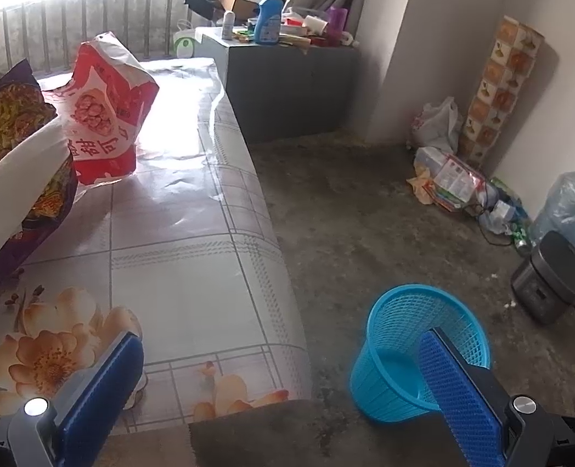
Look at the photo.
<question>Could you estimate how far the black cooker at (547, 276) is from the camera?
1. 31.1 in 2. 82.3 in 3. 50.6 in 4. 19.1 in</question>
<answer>1. 31.1 in</answer>
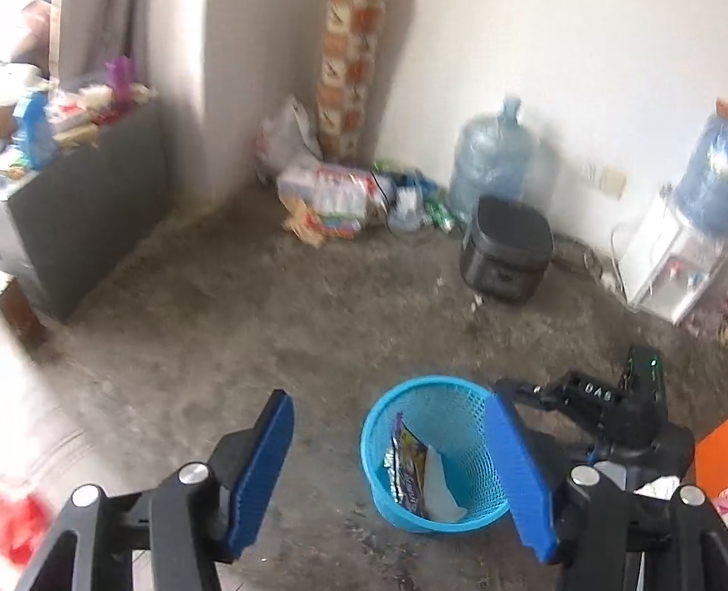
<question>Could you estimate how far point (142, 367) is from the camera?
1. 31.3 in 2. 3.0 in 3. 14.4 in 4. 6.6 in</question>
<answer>1. 31.3 in</answer>
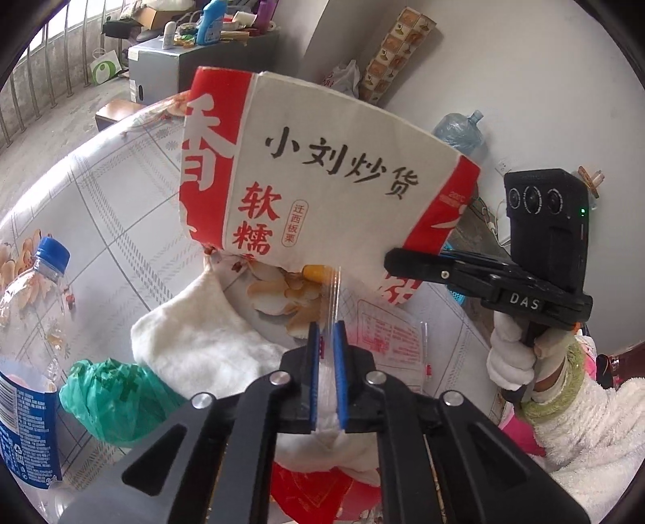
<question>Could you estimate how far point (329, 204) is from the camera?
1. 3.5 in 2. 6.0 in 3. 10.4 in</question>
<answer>2. 6.0 in</answer>
